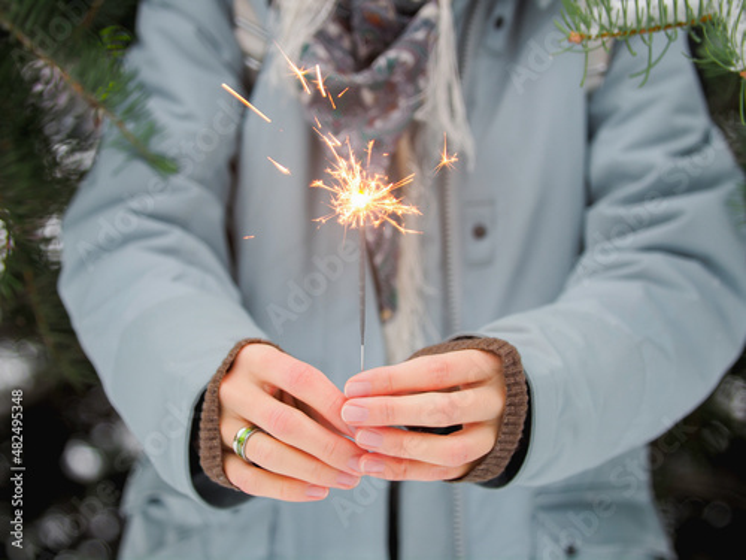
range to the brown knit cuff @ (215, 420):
418 millimetres
